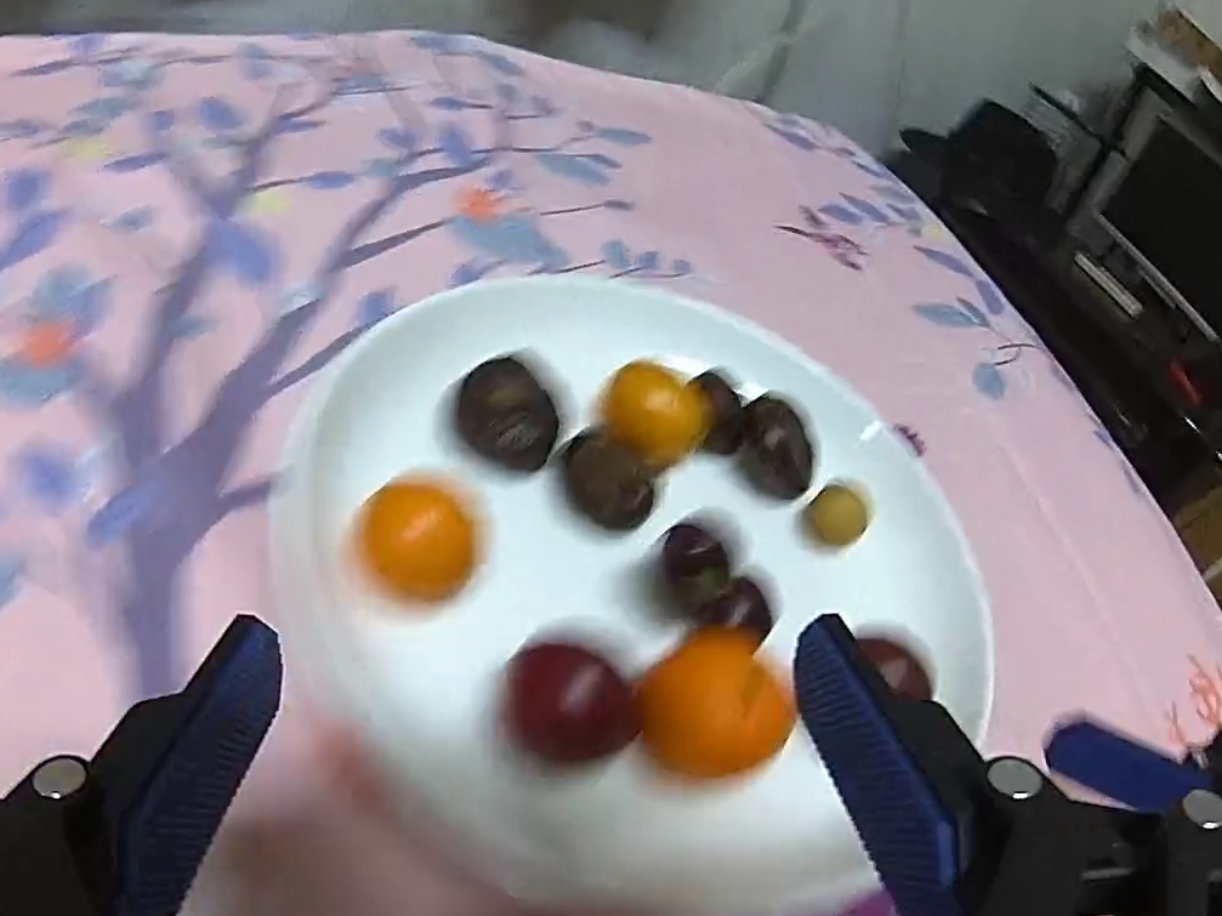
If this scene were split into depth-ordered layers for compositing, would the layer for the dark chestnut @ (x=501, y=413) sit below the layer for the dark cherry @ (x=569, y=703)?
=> yes
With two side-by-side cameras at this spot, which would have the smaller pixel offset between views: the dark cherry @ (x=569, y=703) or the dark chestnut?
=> the dark chestnut
